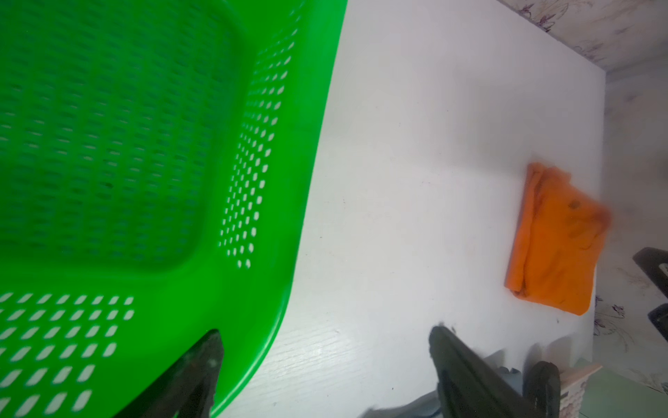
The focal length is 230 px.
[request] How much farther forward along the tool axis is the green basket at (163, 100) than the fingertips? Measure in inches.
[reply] 4.3 inches
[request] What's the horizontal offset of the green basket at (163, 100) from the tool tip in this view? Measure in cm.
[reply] 11.2 centimeters left
